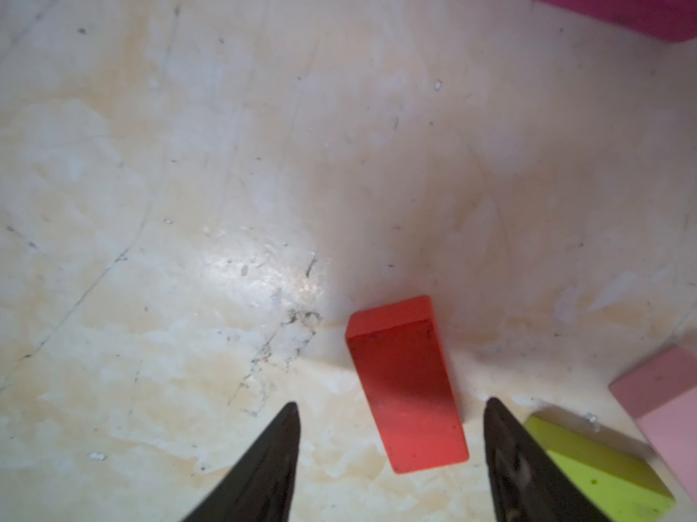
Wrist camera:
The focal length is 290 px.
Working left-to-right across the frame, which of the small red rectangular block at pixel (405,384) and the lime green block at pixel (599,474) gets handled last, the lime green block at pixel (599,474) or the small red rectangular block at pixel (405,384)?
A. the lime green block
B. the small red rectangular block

A

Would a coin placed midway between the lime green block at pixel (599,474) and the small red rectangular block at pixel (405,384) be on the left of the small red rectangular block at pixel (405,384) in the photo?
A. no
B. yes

A

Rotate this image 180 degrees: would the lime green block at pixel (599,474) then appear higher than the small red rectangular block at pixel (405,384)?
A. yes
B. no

A

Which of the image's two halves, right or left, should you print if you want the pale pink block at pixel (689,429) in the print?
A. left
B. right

B

